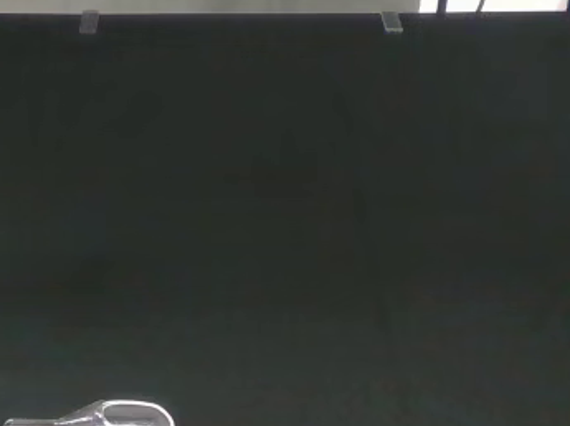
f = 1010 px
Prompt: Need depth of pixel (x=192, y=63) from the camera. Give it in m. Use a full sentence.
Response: The camera sees pixel (x=192, y=63) at a depth of 0.985 m.

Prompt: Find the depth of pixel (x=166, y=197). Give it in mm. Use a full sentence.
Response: The distance from the camera to pixel (x=166, y=197) is 813 mm.

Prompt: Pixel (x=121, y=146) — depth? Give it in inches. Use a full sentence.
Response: The camera is separated from pixel (x=121, y=146) by 34.2 in.

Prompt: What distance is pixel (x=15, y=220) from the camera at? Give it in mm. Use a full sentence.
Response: In this image, the depth of pixel (x=15, y=220) is roughly 778 mm.

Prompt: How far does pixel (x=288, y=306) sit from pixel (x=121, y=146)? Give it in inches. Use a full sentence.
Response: The segment joining pixel (x=121, y=146) and pixel (x=288, y=306) has a length of 9.5 in.

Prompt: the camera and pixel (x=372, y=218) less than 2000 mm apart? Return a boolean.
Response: true

